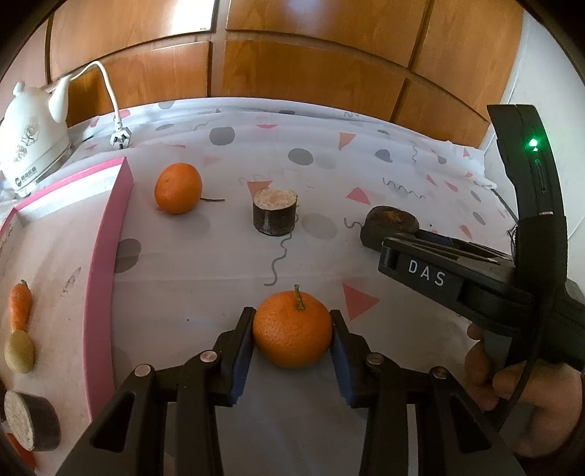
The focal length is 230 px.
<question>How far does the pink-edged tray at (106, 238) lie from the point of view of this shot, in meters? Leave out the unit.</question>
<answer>0.108</answer>
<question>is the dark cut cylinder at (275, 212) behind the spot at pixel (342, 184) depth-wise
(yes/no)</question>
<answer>No.</answer>
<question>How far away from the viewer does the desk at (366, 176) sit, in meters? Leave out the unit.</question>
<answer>0.256</answer>
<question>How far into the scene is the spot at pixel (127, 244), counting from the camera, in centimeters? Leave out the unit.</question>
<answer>13.2</answer>
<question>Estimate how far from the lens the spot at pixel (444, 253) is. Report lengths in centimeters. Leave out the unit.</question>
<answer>8.2</answer>
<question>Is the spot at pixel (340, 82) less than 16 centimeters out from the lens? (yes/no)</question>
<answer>No.</answer>
